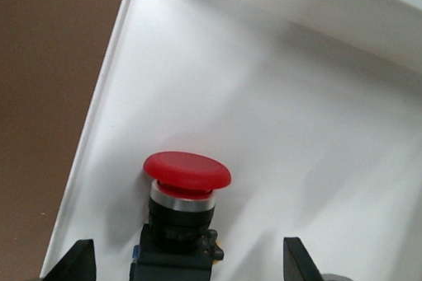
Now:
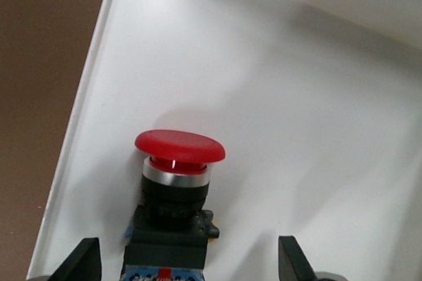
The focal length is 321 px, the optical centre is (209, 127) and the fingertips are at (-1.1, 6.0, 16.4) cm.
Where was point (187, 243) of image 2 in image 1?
[192, 265]
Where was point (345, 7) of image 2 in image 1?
[343, 31]
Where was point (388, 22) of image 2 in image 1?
[387, 47]
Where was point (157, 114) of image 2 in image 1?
[164, 136]
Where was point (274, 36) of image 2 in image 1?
[269, 54]
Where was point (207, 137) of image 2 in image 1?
[213, 159]
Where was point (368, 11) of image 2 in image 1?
[366, 36]
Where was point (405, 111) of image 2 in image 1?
[405, 123]
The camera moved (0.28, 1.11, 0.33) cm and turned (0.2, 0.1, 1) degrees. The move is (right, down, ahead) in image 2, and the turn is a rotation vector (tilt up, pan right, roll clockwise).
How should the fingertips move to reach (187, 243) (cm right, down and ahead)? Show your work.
Same point in image 1: (192, 265)
Lens distortion: small
With the camera's turn undone = (192, 265) rotated by (-0.2, -0.1, -1) degrees = (194, 267)
Disparity in y = 267 − 243 = 24 px
Pixels from centre = 267 − 127 = 140 px
Depth = (focal length × move down − pixels from centre × move ahead) / disparity = (321 × 1.11 − 140 × 0.33) / 24 = (356.31 − 46.2) / 24 = 310.11 / 24 = 12.9 cm
Right of the camera = (x − centre x) × depth / focal length = (187 − 209) × 12.9 / 321 = -0.9 cm
Down from the camera = (y − centre y) × depth / focal length = (243 − 127) × 12.9 / 321 = 4.7 cm
From the fingertips = (right, down, depth) − fingertips = (-0.9, 4.7, 12.9) − (-1.1, 6.0, 16.4) = (0.2, -1.3, -3.5) cm
Would the fingertips close on that exact spot? maybe
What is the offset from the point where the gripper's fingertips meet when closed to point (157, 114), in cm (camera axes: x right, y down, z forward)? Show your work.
Same point in image 1: (164, 136)
Lens distortion: small
With the camera's turn undone = (164, 136) rotated by (-0.2, -0.1, -1) degrees = (164, 138)
Disparity in y = 138 − 114 = 24 px
Pixels from centre = 138 − 127 = 11 px
Depth = (focal length × move down − pixels from centre × move ahead) / disparity = (321 × 1.11 − 11 × 0.33) / 24 = (356.31 − 3.63) / 24 = 352.68 / 24 = 14.7 cm
Right of the camera = (x − centre x) × depth / focal length = (157 − 209) × 14.7 / 321 = -2.4 cm
Down from the camera = (y − centre y) × depth / focal length = (114 − 127) × 14.7 / 321 = -0.6 cm
From the fingertips = (right, down, depth) − fingertips = (-2.4, -0.6, 14.7) − (-1.1, 6.0, 16.4) = (-1.3, -6.6, -1.7) cm
Would the fingertips close on that exact spot? no
